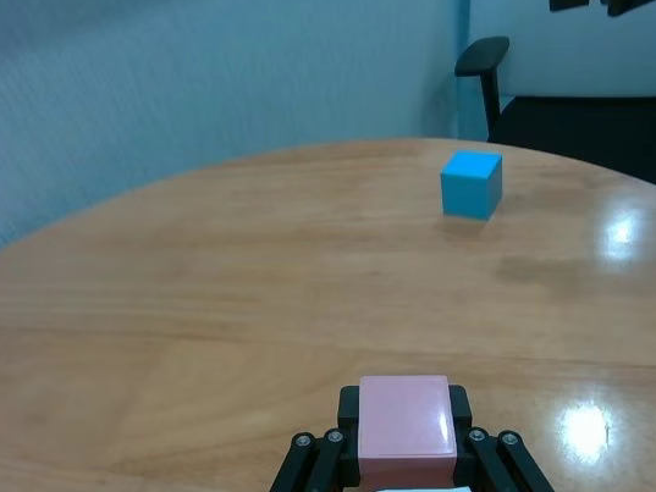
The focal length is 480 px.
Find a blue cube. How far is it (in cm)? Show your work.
Pixel: (472, 181)
Endpoints: (471, 151), (471, 217)
Span in the image = 217 - 151 = 66 px
True span: about 4.1 cm
Distance from the camera = focal length * true span / span in the image = 480 * 4.1 / 66 = 29.8 cm
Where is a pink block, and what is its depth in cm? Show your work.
Pixel: (407, 449)
Endpoints: (358, 433), (453, 433)
Span in the image = 453 - 358 = 95 px
True span: about 2.9 cm
Distance from the camera = focal length * true span / span in the image = 480 * 2.9 / 95 = 14.7 cm
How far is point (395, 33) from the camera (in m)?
0.896
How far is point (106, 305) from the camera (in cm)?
29.4
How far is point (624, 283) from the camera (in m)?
0.237
